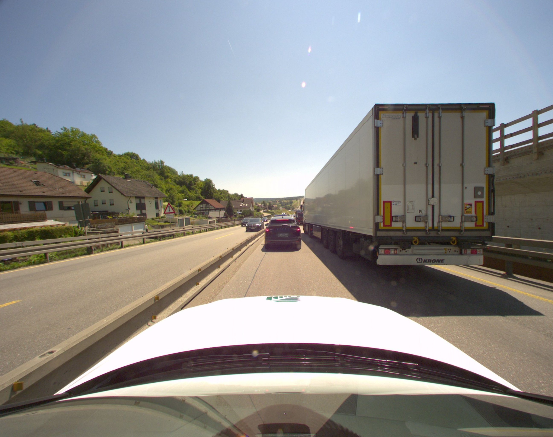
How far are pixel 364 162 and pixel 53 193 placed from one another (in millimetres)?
39828

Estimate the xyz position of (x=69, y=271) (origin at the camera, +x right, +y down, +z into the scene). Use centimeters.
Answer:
(-678, 172, 666)

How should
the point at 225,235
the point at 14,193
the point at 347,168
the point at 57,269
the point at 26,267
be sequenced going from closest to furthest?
the point at 347,168 → the point at 57,269 → the point at 26,267 → the point at 225,235 → the point at 14,193

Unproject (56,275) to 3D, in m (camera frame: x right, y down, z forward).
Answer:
(-6.71, 1.71, 6.20)

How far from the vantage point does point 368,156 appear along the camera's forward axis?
4.93 meters

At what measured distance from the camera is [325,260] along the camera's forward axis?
23.9 ft

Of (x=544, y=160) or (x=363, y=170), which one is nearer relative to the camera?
(x=363, y=170)

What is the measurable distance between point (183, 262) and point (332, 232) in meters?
5.89

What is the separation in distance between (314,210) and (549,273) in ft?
30.4

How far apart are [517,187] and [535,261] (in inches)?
254

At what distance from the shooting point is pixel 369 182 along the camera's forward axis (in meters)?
4.83

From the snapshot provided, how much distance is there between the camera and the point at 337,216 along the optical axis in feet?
25.0

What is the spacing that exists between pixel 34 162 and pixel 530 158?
11455cm

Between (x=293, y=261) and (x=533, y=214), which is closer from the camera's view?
(x=293, y=261)

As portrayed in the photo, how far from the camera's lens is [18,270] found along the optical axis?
7291 mm

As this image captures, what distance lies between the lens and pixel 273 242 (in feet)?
31.0

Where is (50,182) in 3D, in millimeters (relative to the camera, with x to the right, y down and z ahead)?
(-32783, -4896, 29483)

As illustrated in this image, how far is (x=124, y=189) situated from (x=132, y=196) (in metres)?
2.66

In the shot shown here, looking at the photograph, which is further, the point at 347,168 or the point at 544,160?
the point at 544,160

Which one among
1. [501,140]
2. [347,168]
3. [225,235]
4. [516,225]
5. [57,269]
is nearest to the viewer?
[501,140]

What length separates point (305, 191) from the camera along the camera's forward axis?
18206 millimetres

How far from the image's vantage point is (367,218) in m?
4.95

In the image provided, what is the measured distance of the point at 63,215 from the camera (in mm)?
28748
